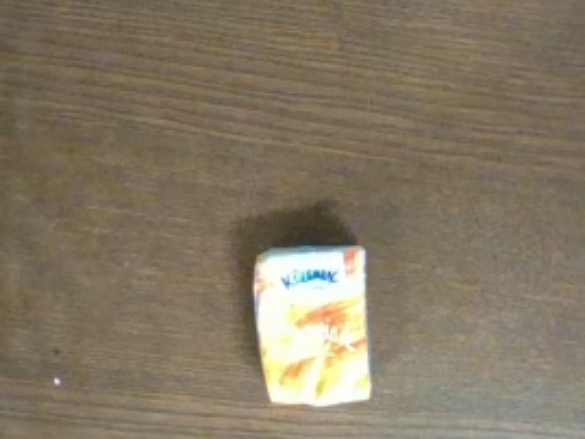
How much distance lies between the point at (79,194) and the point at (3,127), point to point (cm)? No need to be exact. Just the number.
5
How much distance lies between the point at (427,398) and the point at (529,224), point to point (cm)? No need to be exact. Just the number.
11
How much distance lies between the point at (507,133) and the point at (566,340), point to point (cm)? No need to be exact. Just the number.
11
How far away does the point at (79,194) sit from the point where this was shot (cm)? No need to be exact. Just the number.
37
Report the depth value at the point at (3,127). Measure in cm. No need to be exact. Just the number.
37
